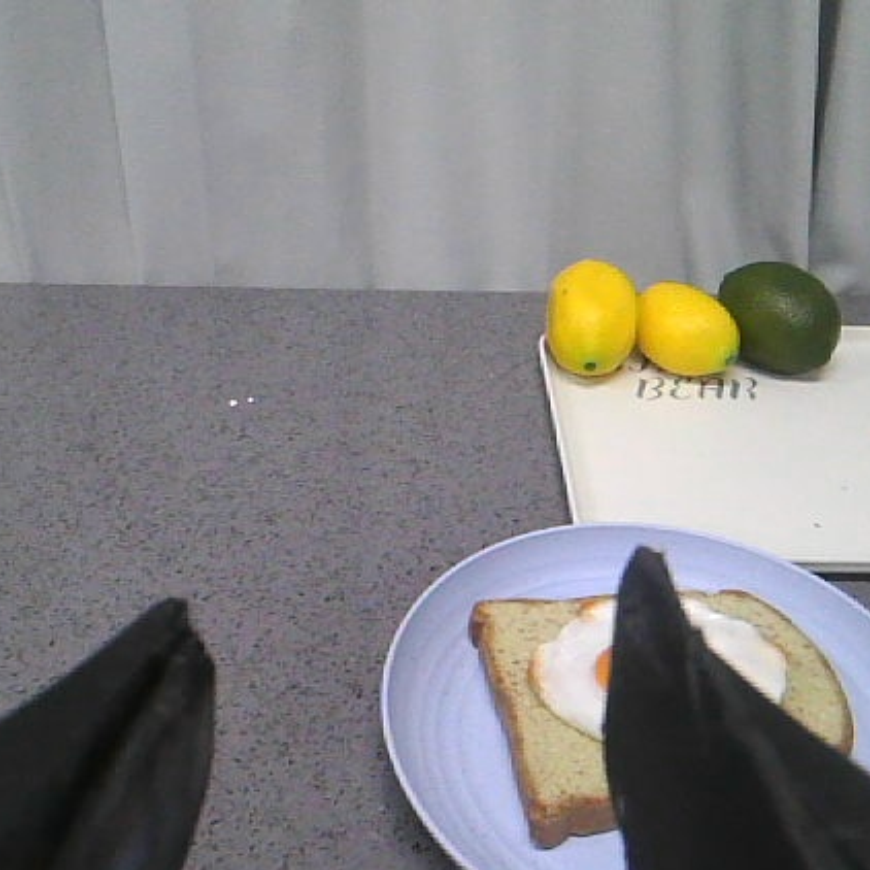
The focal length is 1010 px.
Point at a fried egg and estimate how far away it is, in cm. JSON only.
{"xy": [574, 664], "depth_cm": 41.8}
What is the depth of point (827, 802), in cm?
7.7
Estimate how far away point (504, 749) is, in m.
0.41
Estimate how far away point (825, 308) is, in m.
0.66
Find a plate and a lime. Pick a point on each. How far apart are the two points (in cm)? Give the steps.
Plate: pixel (444, 737), depth ≈ 41.5 cm
Lime: pixel (788, 314), depth ≈ 65.9 cm
Difference in the image plane ≈ 30.6 cm
Depth difference = 65.9 - 41.5 = 24.4 cm
Distance = sqrt(difference in the image plane^2 + depth difference^2) = sqrt(30.6^2 + 24.4^2) = 39.1 cm
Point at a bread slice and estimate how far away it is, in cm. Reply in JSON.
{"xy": [555, 757], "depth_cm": 38.6}
